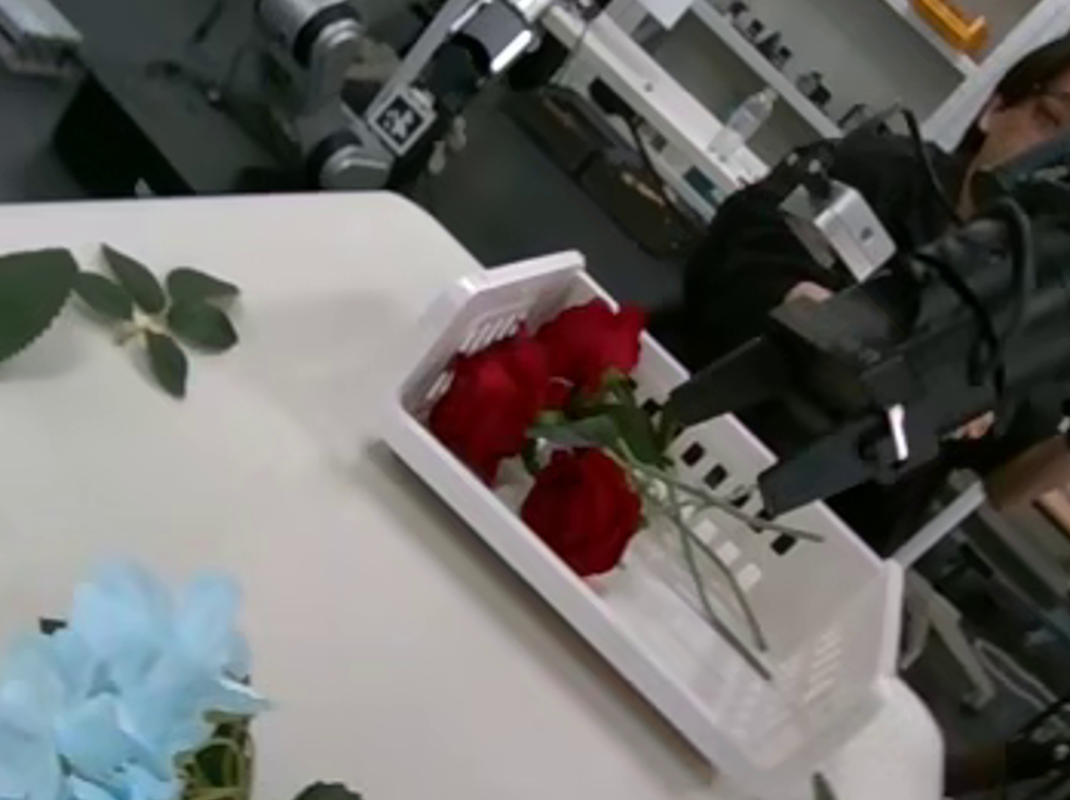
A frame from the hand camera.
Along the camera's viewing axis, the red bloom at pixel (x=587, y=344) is 87.7 cm out.
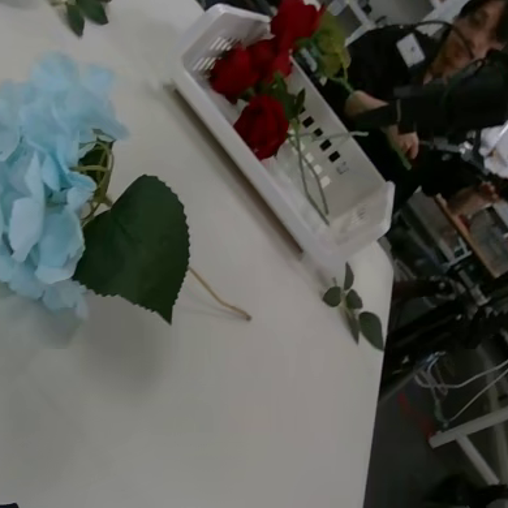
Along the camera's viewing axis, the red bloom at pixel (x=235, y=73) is 77.0 cm out.
